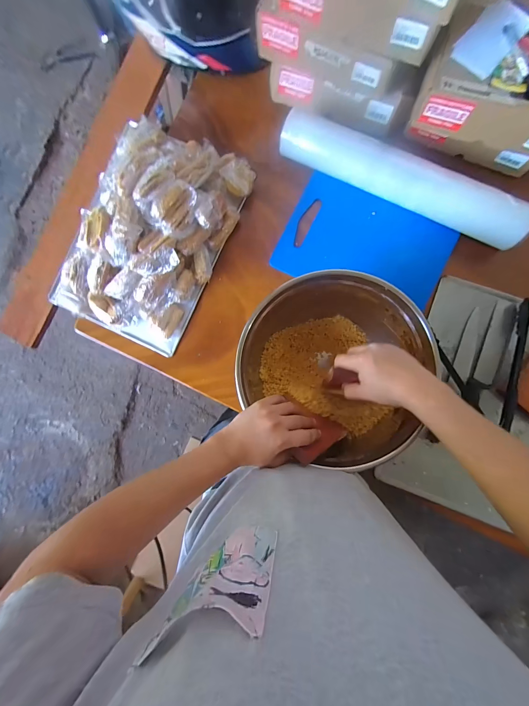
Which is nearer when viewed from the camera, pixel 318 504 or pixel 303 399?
pixel 318 504

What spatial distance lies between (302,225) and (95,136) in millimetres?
523

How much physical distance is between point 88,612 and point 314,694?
0.642 ft

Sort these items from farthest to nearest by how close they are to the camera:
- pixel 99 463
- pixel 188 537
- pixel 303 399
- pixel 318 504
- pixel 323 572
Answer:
pixel 99 463, pixel 303 399, pixel 188 537, pixel 318 504, pixel 323 572

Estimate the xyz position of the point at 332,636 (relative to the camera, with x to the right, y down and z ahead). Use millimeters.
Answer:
(45, 189, 185)

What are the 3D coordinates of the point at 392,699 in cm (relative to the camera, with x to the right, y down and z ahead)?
(7.1, 19.2, 15.3)

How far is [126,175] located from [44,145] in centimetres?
154.8

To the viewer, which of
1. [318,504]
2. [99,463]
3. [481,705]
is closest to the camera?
[481,705]

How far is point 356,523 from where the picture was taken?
28.7 centimetres

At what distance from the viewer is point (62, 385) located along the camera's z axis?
1.378 m

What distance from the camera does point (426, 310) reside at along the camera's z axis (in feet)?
1.935

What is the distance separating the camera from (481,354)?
22.52 inches

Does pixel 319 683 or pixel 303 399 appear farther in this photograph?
pixel 303 399

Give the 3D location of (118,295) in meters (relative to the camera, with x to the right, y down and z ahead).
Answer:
(-0.305, -0.120, 0.578)

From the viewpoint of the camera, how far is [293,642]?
0.179 metres

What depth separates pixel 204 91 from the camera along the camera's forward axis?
0.643 meters

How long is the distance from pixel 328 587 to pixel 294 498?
0.343ft

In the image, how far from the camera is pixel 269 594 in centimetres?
21.3

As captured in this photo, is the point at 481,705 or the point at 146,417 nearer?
the point at 481,705

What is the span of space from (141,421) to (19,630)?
124.8cm

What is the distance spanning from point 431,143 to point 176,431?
139.1 cm

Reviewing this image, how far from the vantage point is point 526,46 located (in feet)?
1.499

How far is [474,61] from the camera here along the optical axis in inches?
18.16
